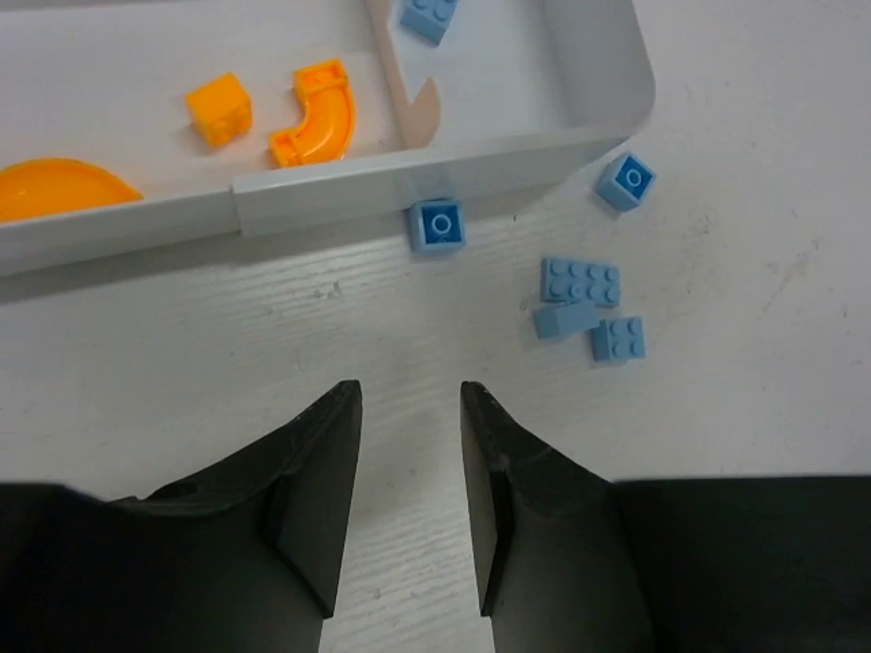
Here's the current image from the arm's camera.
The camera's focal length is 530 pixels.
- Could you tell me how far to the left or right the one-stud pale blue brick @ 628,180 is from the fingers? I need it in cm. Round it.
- 8 cm right.
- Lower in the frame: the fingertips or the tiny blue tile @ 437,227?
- The fingertips.
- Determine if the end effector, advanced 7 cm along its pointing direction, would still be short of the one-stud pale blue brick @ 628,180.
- Yes.
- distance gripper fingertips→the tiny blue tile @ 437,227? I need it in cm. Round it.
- Approx. 6 cm.
